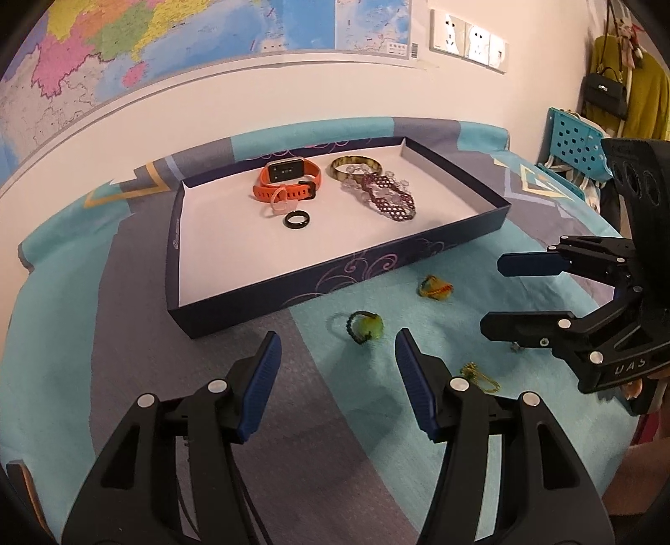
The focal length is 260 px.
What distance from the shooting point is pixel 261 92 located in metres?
0.273

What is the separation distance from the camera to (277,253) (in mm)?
195

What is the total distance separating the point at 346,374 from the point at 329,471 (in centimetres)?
5.5

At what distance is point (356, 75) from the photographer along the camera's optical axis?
0.997ft

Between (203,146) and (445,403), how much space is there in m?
0.360

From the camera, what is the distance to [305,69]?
27.4 centimetres

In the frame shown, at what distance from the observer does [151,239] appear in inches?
8.24

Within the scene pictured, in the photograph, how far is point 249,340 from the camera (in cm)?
14.5

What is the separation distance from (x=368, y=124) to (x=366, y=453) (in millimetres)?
402

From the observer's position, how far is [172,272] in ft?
0.477

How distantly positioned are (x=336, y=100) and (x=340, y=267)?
0.299 metres

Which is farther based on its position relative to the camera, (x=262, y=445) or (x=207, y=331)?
(x=207, y=331)

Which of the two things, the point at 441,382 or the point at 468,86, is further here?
the point at 468,86

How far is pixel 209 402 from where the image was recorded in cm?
6.6

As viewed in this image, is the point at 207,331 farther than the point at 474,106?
No

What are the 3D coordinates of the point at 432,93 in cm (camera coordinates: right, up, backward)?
(17.4, 32.0, -36.5)

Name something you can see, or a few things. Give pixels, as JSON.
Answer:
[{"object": "mustard-yellow garment", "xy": [646, 100]}, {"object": "large colourful wall map", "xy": [167, 45]}, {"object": "green-beaded ring", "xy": [363, 326]}, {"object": "blue perforated plastic chair", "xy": [574, 142]}, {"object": "black handbag", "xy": [604, 94]}]

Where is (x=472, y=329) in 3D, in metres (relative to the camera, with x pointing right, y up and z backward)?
(0.090, -0.040, -0.151)
